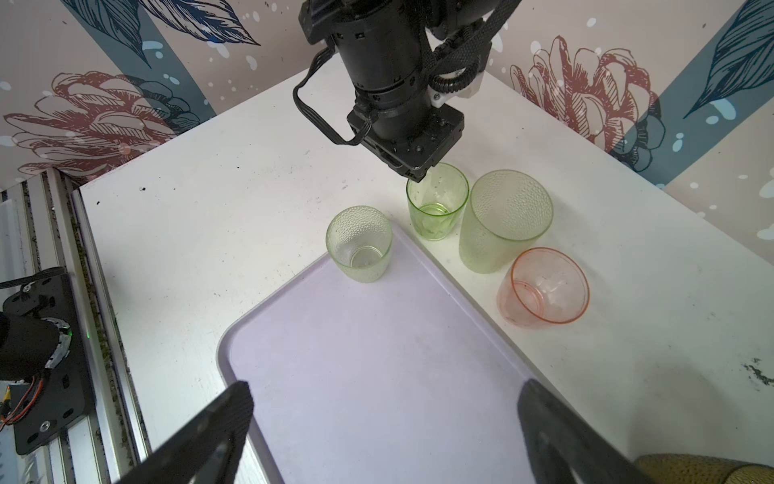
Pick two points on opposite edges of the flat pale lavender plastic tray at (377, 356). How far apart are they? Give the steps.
Physical span ≈ 34.5 cm
Edges: (218, 353), (518, 353)
Span in pixels = 518 - 218 = 300 px
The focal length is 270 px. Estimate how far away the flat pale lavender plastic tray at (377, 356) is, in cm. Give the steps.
Distance = focal length * physical span / span in pixels = 270 * 34.5 / 300 = 31.1 cm
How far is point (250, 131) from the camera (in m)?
0.49
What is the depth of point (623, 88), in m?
0.39
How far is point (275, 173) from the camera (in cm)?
44.3
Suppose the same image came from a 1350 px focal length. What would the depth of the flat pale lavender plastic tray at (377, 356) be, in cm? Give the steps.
Distance = focal length * physical span / span in pixels = 1350 * 34.5 / 300 = 155.2 cm
